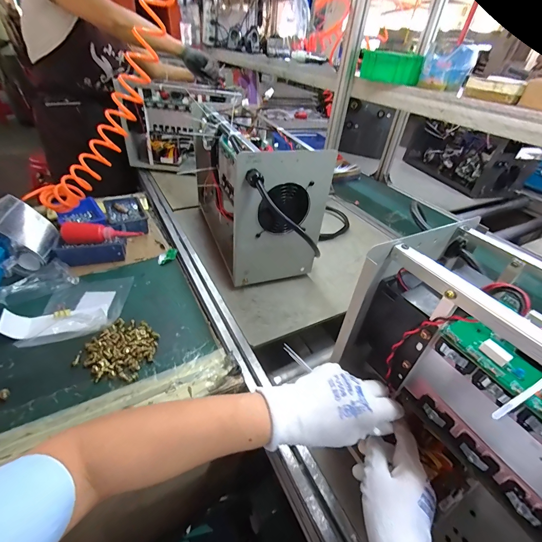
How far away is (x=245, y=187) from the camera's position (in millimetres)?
528

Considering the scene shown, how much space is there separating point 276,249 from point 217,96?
0.732 metres

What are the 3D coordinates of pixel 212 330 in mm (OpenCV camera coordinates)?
(-114, 116, 564)

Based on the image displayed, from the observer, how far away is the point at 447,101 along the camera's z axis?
2.433 feet

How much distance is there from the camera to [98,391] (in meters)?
0.456

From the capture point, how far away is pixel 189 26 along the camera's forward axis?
6.120 feet

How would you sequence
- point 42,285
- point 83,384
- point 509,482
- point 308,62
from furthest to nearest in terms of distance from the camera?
point 308,62, point 42,285, point 83,384, point 509,482

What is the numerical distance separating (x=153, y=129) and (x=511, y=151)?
58.26 inches

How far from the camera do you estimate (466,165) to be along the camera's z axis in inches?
55.43

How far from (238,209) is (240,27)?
230.8cm

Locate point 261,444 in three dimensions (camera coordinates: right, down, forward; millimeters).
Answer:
(-10, 174, 291)

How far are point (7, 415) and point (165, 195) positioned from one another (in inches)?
31.04

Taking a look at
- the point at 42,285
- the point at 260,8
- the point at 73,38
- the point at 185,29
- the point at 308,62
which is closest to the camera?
the point at 42,285

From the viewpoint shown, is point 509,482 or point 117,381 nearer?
point 509,482

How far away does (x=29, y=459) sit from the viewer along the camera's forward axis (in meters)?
0.247

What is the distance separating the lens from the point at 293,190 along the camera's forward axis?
0.582m

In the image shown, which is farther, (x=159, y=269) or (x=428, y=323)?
(x=159, y=269)

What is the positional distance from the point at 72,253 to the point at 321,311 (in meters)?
0.573

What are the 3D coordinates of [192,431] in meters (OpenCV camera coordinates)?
(-0.076, 0.154, 0.278)

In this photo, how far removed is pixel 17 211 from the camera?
0.627 m

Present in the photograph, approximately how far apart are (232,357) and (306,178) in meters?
0.364

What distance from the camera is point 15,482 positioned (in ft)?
0.746

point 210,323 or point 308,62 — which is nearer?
point 210,323
